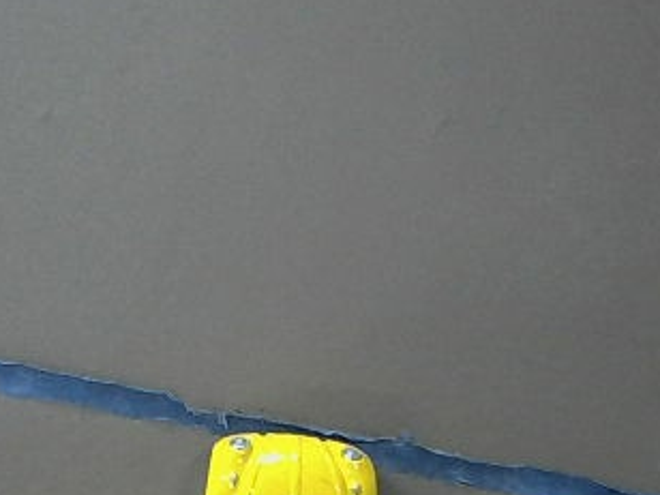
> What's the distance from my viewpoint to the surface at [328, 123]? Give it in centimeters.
32.1
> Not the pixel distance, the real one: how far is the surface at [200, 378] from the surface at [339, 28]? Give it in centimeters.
12.3
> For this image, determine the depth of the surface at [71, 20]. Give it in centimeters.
31.8
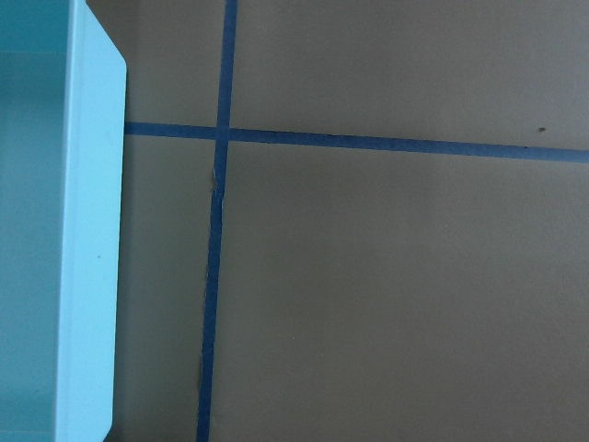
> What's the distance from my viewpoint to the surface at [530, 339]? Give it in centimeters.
34.8
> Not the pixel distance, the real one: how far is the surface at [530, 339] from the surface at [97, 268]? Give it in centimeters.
33.8
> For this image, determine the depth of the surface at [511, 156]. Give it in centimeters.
35.0
